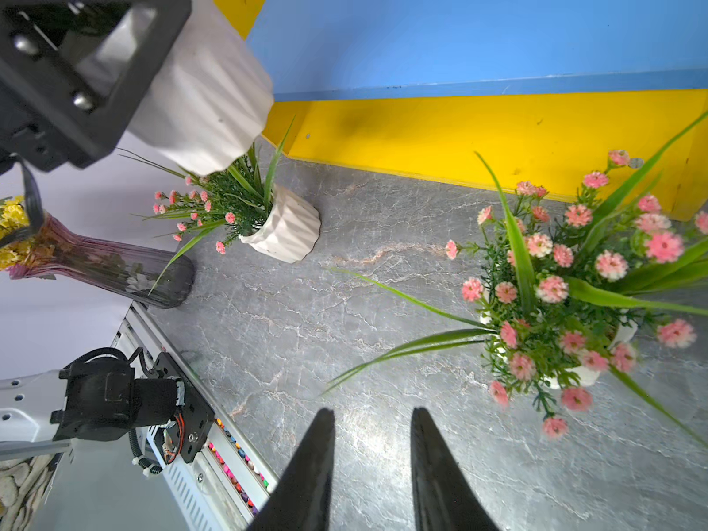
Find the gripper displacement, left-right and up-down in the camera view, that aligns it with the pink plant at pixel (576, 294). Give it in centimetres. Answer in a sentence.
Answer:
Slide 9.6cm right and 1.1cm up.
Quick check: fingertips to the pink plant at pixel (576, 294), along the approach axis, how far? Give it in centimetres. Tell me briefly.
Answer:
5.6cm forward.
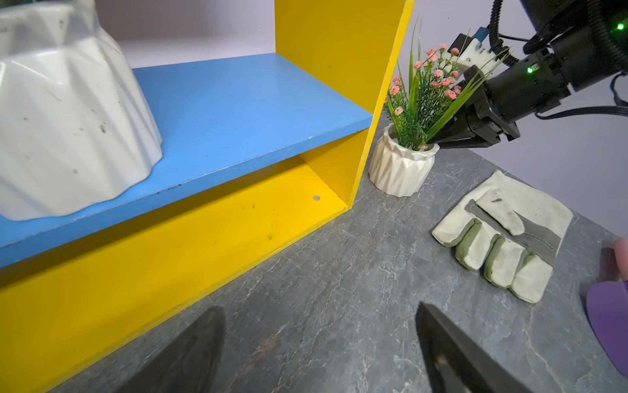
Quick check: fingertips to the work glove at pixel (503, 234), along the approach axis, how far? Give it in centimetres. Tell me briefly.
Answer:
20.0cm forward.
